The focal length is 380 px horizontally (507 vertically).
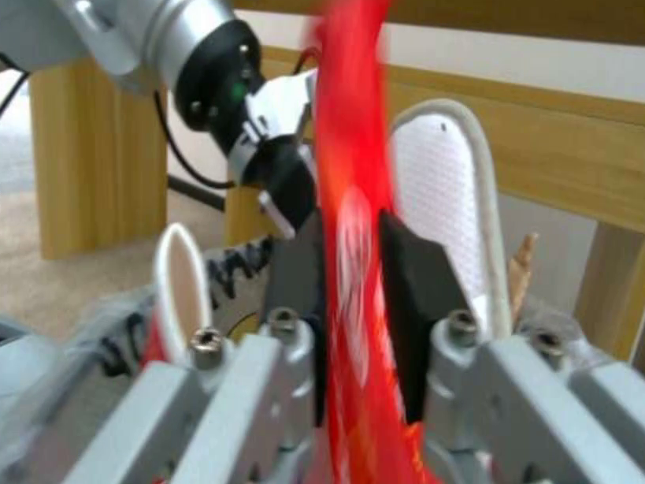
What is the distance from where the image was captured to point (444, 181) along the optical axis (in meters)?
0.215

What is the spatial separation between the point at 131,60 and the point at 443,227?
0.218 meters

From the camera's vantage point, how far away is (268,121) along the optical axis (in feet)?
0.811

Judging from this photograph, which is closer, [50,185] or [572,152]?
[572,152]

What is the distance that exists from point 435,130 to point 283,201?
0.322ft

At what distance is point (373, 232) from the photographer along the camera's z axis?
0.129 metres

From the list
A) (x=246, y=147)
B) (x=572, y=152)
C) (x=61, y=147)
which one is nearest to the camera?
(x=246, y=147)

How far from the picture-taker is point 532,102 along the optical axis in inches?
15.60

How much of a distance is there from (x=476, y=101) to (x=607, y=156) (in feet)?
0.435

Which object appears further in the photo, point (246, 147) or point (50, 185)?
point (50, 185)

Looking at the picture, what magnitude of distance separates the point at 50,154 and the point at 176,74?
3.154ft

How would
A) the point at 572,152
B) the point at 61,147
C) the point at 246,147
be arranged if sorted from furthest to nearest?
the point at 61,147 > the point at 572,152 > the point at 246,147

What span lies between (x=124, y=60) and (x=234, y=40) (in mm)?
80

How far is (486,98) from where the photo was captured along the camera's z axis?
0.420 m

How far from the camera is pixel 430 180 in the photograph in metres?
0.218

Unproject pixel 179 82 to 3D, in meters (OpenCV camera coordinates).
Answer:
(-0.092, -0.077, 0.245)

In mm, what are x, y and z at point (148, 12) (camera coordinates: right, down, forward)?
(-110, -109, 239)

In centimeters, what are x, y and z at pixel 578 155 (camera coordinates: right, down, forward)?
(26.0, -6.6, 38.6)

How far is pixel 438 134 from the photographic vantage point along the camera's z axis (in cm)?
22.0

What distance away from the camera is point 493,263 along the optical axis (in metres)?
0.200

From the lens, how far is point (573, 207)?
0.395 meters

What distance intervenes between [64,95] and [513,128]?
1034mm
